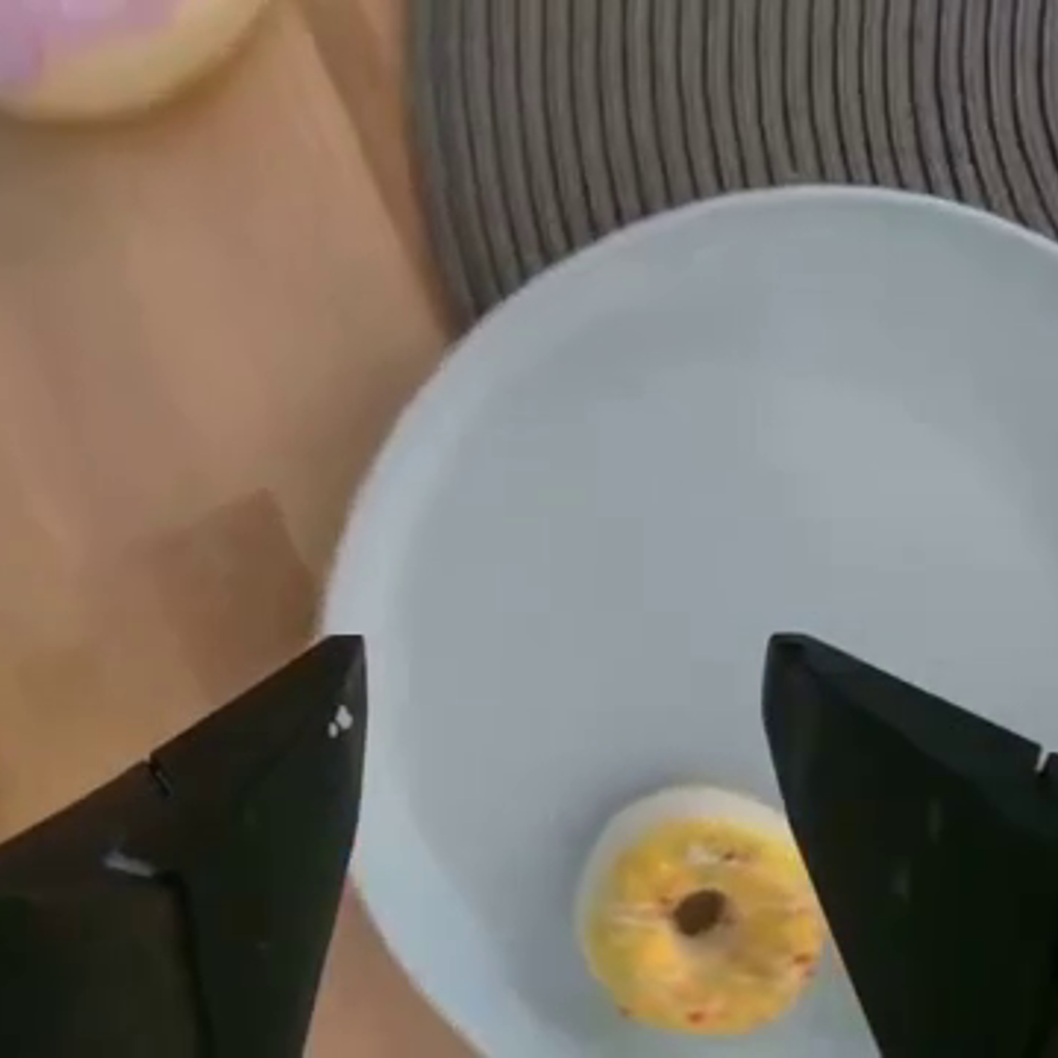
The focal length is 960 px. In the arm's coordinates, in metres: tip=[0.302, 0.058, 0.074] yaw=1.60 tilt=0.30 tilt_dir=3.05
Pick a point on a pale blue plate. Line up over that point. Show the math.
Pale blue plate: pixel (533, 474)
Where the gripper would land: (532, 591)
Offset right in the picture ≈ 0.000 m
Offset up in the picture ≈ 0.024 m
Picture right, in the arm's axes = (cos(yaw), sin(yaw)) = (cos(1.60), sin(1.60)) = (-0.029, 1.000)
Picture up, in the arm's axes = (-sin(yaw), cos(yaw)) = (-1.000, -0.029)
Move = offset right × picture right + offset up × picture up = 0.000 × (-0.029, 1.000) + 0.024 × (-1.000, -0.029) = (-0.024, -0.001) m
New position = tip + move = (0.302, 0.058) + (-0.024, -0.001) = (0.278, 0.057) m
Distance to move = √((-0.024)² + (-0.001)²) = 0.024 m
Lined up before moving (within 0.02 m)? 0.024 ≥ 0.02, so no
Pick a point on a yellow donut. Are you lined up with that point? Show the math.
Yellow donut: pixel (703, 909)
Where the gripper would land: (532, 591)
Offset right in the picture ≈ 0.035 m
Offset up in the picture ≈ -0.064 m
Picture right, in the arm's axes = (cos(yaw), sin(yaw)) = (cos(1.60), sin(1.60)) = (-0.029, 1.000)
Picture up, in the arm's axes = (-sin(yaw), cos(yaw)) = (-1.000, -0.029)
Move = offset right × picture right + offset up × picture up = 0.035 × (-0.029, 1.000) + (-0.064) × (-1.000, -0.029) = (0.063, 0.037) m
New position = tip + move = (0.302, 0.058) + (0.063, 0.037) = (0.365, 0.095) m
Distance to move = √(0.063² + 0.037²) = 0.073 m
Lined up (within 0.02 m)? 0.073 ≥ 0.02, so no
